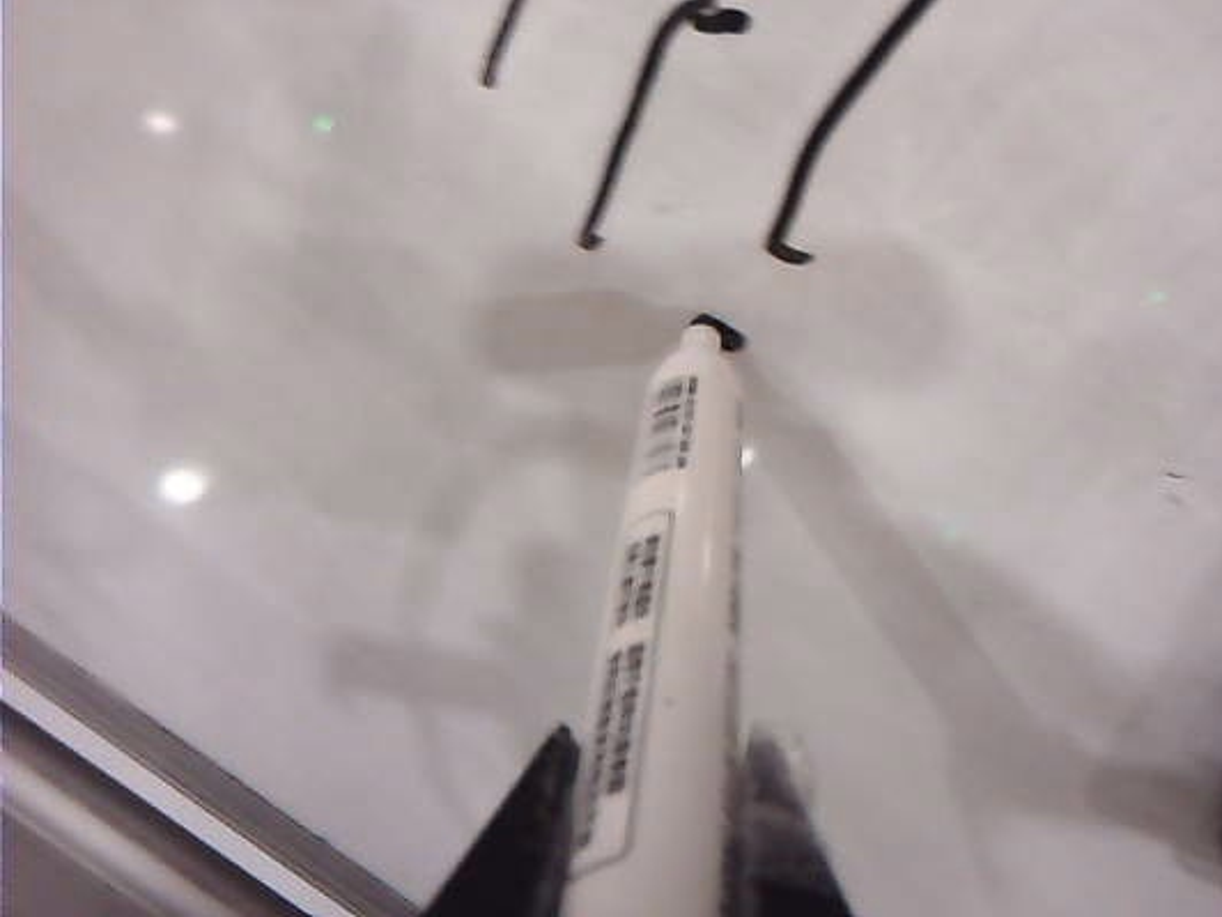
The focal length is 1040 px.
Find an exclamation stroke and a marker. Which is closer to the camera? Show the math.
Exclamation stroke: pixel (899, 28), depth ≈ 15.2 cm
Marker: pixel (671, 573), depth ≈ 10.9 cm
Compare the depths: 10.9 < 15.2
Answer: marker
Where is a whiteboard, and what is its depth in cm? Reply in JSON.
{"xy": [1103, 410], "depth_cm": 16.7}
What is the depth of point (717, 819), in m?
0.084
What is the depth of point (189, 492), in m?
0.239
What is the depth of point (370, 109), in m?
0.183
